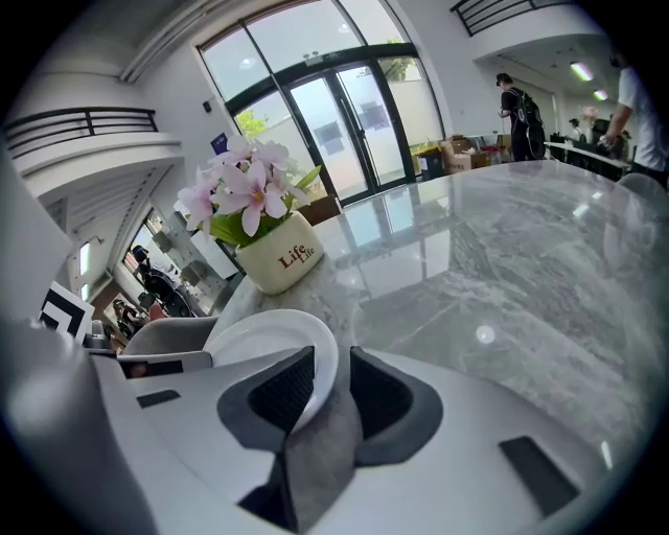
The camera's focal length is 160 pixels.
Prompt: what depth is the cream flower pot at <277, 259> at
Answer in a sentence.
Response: I'd say 7.5 inches.

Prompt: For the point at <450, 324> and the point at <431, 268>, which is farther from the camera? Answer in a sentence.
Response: The more distant is the point at <431, 268>.

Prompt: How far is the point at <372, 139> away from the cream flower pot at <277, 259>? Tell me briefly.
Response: roughly 122.0 inches

